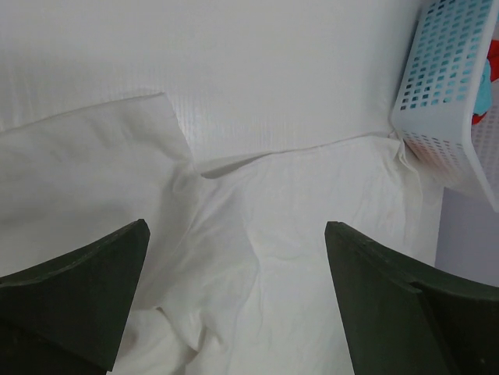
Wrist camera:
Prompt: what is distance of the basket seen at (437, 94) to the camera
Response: Looks like 36.0 cm.

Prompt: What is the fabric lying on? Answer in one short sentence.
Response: The fabric is lying on a pale, flat table-like surface.

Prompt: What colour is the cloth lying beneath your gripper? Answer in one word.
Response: White

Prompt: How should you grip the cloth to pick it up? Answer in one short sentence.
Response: Pinch a raised fold or an edge of the cloth between your fingers and lift gently.

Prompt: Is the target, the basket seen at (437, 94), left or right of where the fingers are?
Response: Right, I think.

